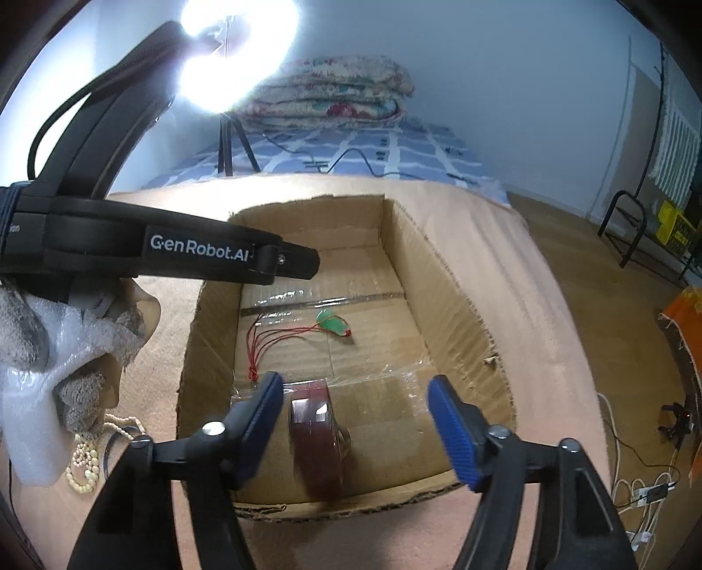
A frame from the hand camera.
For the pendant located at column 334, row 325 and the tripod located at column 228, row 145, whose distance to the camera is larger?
tripod
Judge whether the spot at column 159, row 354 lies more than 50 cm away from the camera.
no
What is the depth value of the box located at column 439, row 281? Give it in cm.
19.8
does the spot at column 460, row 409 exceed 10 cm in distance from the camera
no
